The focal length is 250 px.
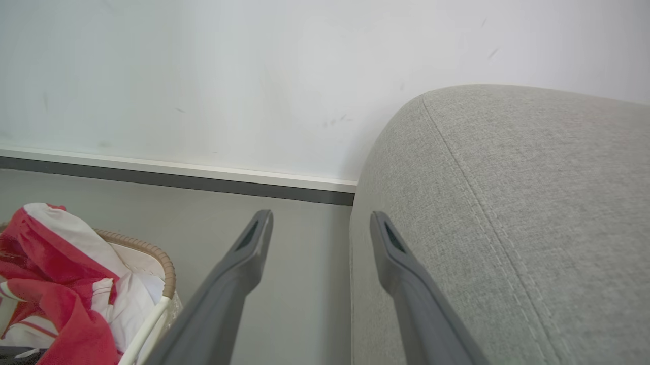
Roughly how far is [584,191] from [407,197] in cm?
10.1

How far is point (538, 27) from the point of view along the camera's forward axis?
1.082 feet

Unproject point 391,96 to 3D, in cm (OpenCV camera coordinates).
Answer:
(11.8, -18.1, 41.7)

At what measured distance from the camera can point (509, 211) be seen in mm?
130

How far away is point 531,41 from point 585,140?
0.998 feet

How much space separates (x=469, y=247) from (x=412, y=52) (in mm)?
352

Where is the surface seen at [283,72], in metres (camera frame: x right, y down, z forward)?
(-0.065, -0.212, 0.401)

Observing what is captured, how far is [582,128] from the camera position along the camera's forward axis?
0.546 feet

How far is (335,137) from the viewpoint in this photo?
0.478 m

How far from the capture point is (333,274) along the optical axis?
18.28 inches

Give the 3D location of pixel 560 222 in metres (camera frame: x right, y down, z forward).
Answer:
(0.117, 0.010, 0.115)

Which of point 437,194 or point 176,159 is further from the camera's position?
point 176,159

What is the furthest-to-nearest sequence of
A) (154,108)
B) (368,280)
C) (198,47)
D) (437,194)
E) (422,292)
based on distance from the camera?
(154,108), (198,47), (368,280), (437,194), (422,292)

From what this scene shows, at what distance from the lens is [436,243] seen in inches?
5.80

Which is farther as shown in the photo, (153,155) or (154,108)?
(153,155)

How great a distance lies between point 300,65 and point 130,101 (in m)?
0.330

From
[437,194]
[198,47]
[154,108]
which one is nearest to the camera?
[437,194]

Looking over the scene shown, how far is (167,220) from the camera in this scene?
50.4cm

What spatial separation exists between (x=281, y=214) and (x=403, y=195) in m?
0.391

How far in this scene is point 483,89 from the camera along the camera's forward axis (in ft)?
0.791

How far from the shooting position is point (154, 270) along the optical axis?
30.7 cm

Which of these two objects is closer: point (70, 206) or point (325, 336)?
point (325, 336)

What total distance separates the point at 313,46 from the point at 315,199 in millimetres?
317
